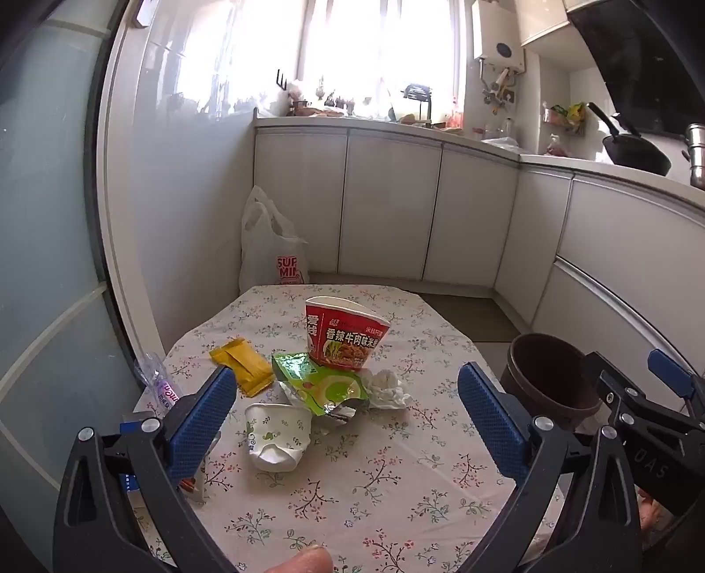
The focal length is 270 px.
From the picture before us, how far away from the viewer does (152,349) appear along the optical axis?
37.5 cm

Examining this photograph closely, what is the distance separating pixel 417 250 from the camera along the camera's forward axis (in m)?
1.197

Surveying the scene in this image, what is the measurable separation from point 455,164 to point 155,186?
109.9 centimetres

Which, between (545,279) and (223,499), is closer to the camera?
(223,499)

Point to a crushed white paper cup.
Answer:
(276, 434)

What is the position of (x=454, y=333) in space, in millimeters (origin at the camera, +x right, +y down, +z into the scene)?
(241, 94, 572)

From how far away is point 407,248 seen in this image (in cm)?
119.3

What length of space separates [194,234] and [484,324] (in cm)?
117.0

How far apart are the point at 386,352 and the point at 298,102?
5.091ft

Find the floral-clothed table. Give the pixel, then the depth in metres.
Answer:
(375, 485), 0.260 metres

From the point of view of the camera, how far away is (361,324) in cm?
38.2

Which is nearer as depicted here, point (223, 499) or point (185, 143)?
point (223, 499)

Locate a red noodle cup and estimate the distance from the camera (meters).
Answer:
(344, 333), 0.373 meters

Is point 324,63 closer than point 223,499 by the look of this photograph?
No

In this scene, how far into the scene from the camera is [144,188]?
425 mm

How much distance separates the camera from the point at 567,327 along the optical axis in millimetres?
698

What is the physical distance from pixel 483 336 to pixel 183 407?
1131mm

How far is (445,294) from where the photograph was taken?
1.315 meters

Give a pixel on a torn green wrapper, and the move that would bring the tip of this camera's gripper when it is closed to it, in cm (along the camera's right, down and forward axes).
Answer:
[320,388], offset (-3.6, 9.2, 20.8)

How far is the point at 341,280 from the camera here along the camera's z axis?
49.97 inches

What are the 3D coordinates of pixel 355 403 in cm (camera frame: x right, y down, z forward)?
(1.0, 14.5, 33.3)
